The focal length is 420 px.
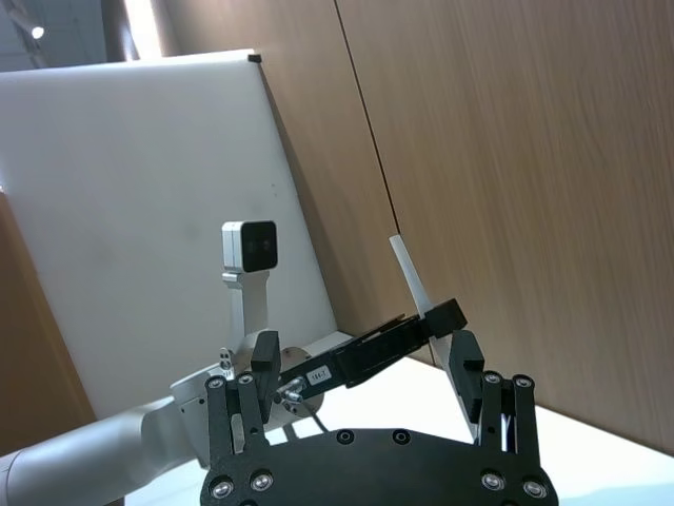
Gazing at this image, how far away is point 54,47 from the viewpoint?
2.579 meters

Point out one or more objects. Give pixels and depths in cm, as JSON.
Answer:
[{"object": "white board", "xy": [159, 190], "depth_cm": 85.5}]

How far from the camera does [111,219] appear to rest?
0.813 m

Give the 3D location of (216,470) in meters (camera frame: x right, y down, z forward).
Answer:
(-0.031, 0.055, 0.105)

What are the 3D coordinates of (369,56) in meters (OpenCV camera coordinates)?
(0.045, -0.291, 0.609)

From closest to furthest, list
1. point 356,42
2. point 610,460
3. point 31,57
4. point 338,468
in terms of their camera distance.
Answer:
point 338,468
point 610,460
point 356,42
point 31,57

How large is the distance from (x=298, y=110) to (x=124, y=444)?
69.4 centimetres

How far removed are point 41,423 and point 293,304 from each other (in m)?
0.538

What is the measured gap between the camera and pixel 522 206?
0.459m

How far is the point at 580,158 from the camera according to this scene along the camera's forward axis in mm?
386

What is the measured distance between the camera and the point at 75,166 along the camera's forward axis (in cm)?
78.4

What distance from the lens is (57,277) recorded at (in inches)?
30.32

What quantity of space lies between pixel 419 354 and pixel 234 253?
50.6 cm

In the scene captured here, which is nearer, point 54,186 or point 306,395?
point 306,395

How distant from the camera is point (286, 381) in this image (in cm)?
30.6

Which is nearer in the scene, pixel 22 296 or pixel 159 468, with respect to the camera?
pixel 159 468

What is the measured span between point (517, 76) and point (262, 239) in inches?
11.97

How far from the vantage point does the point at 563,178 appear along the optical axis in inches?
16.01
